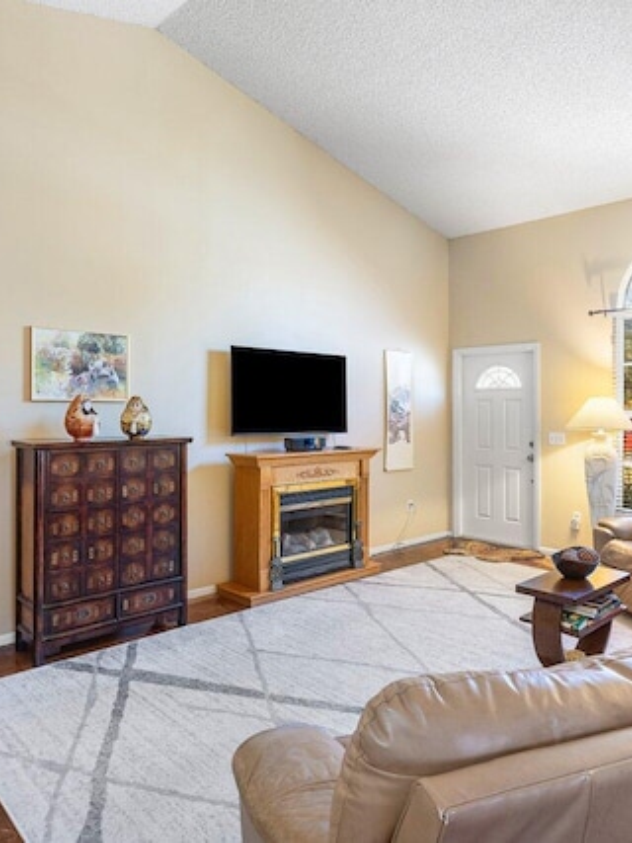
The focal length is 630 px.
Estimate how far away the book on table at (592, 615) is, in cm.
323.0
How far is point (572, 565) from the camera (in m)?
3.299
